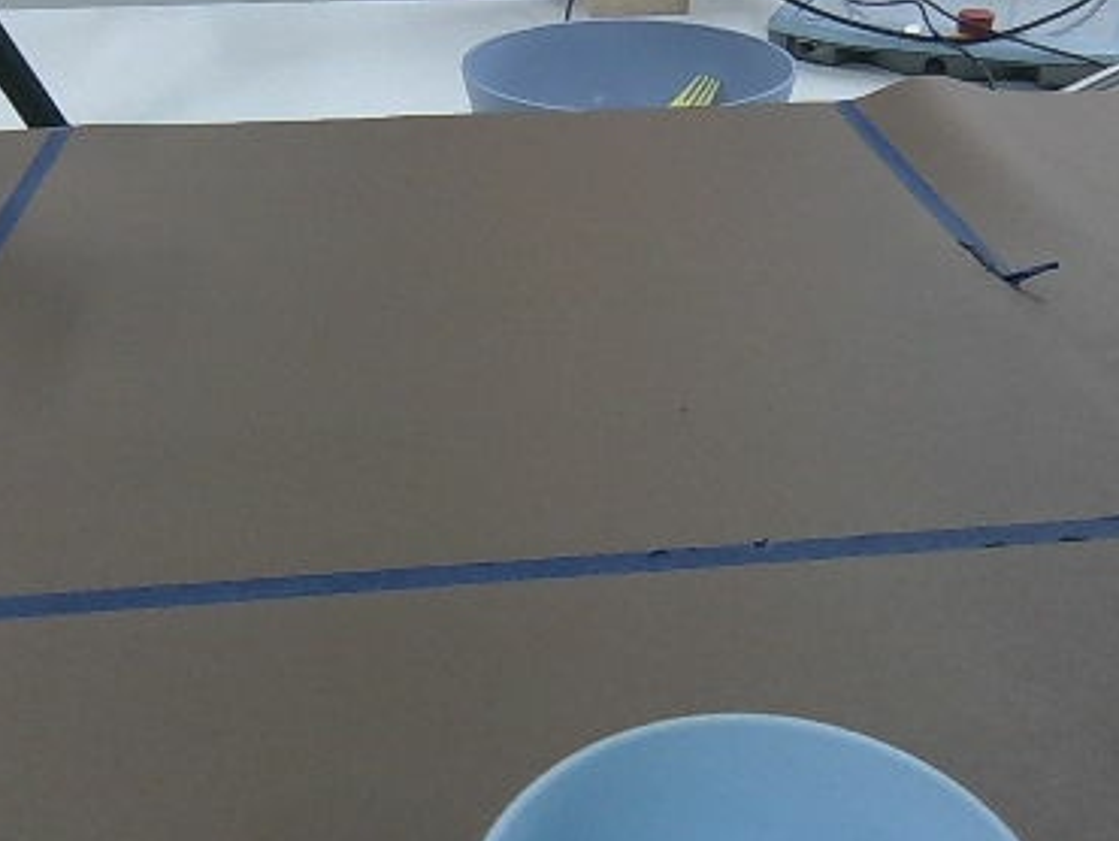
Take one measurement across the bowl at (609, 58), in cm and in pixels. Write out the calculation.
Physical size ≈ 19.6 cm
Edges: (463, 69), (787, 57)
Size in the image = √((787 - 463)² + (69 - 57)²) = 324 px
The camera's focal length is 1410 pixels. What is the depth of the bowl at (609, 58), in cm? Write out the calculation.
Depth = focal length × physical size / size in the image = 1410 × 19.6 / 324 = 85.3 cm
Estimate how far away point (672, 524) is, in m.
0.406
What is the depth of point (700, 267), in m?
0.562
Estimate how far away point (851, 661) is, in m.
0.354
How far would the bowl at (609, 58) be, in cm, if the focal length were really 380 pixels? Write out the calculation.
Depth = focal length × physical size / size in the image = 380 × 19.6 / 324 = 23.0 cm
